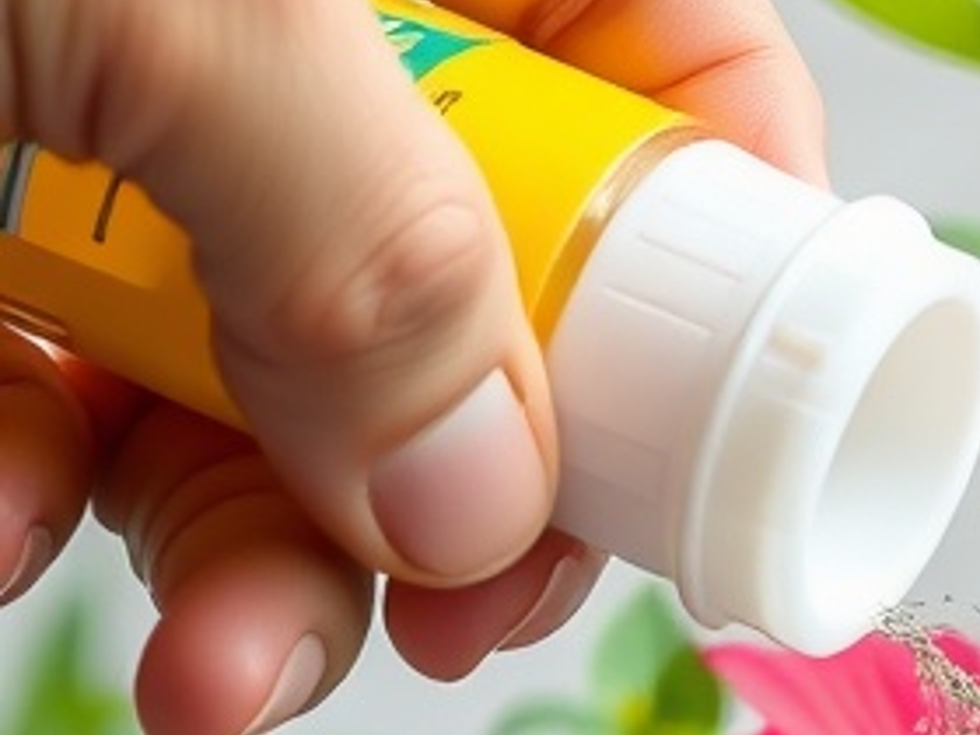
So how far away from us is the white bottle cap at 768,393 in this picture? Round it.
0.45 metres.
